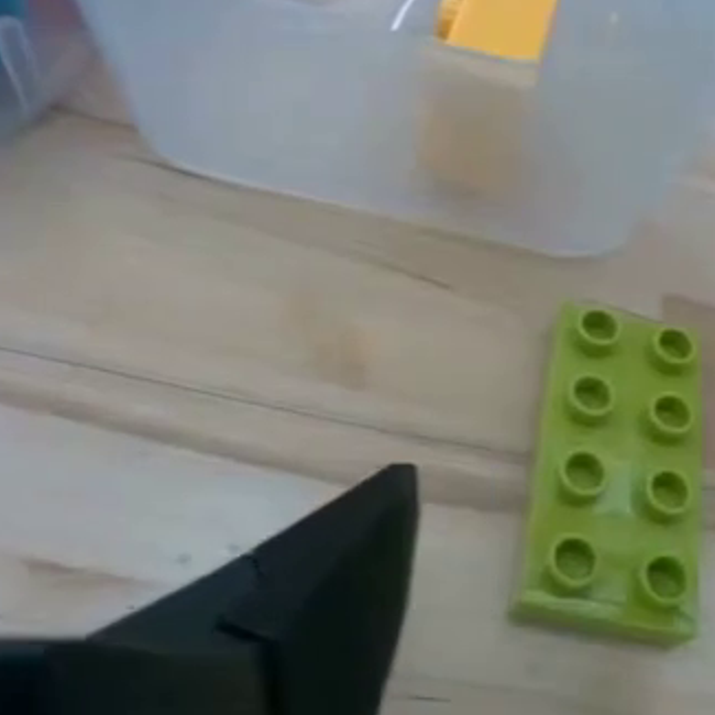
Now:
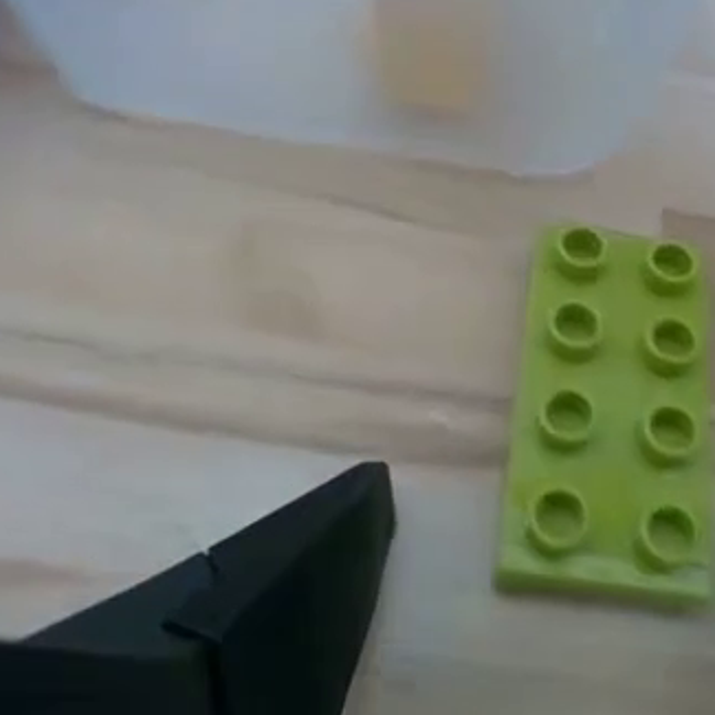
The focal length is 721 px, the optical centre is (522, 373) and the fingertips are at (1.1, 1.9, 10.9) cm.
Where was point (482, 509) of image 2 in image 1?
[504, 549]
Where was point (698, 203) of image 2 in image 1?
[696, 291]
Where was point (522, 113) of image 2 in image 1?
[551, 202]
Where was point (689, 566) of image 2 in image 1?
[680, 609]
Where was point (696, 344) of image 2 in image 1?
[691, 418]
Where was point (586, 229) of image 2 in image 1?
[602, 312]
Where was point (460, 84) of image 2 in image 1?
[501, 175]
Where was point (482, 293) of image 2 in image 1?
[508, 358]
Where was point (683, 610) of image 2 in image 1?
[673, 647]
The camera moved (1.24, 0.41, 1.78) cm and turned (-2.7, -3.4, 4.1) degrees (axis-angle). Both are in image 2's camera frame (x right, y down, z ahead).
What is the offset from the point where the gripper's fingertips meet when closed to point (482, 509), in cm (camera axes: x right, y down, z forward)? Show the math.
In image 1: (504, 549)
Lens distortion: small
With the camera's turn undone = (504, 549) rotated by (2.7, 3.4, -4.1) degrees = (558, 513)
Shift in x = 558 − 482 = 76 px
Pixels from centre = 558 − 522 = 36 px
Depth = (focal length × move right − pixels from centre × move ahead) ÷ shift = (721 × 1.24 − 36 × 1.78) ÷ 76 = (894.04 − 64.08) ÷ 76 = 829.96 ÷ 76 = 10.9 cm
Right of the camera = (x − centre x) × depth ÷ focal length = (482 − 522) × 10.9 ÷ 721 = -0.6 cm
Down from the camera = (y − centre y) × depth ÷ focal length = (509 − 373) × 10.9 ÷ 721 = 2.1 cm
Offset = (right, down, depth) − fingertips = (-0.6, 2.1, 10.9) − (1.1, 1.9, 10.9) = (-1.7, 0.2, 0.0) cm
If I closed now, would that point be between the fingertips? yes
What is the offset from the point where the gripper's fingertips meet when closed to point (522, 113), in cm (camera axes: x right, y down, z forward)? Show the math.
In image 1: (551, 202)
Lens distortion: small
With the camera's turn undone = (551, 202) rotated by (2.7, 3.4, -4.1) degrees = (581, 162)
Shift in x = 581 − 522 = 59 px
Pixels from centre = 581 − 522 = 59 px
Depth = (focal length × move right − pixels from centre × move ahead) ÷ shift = (721 × 1.24 − 59 × 1.78) ÷ 59 = (894.04 − 105.02) ÷ 59 = 789.02 ÷ 59 = 13.4 cm
Right of the camera = (x − centre x) × depth ÷ focal length = (522 − 522) × 13.4 ÷ 721 = 0.0 cm
Down from the camera = (y − centre y) × depth ÷ focal length = (113 − 373) × 13.4 ÷ 721 = -4.8 cm
Offset = (right, down, depth) − fingertips = (0.0, -4.8, 13.4) − (1.1, 1.9, 10.9) = (-1.1, -6.7, 2.5) cm
If I closed now, would that point be between the fingertips? no
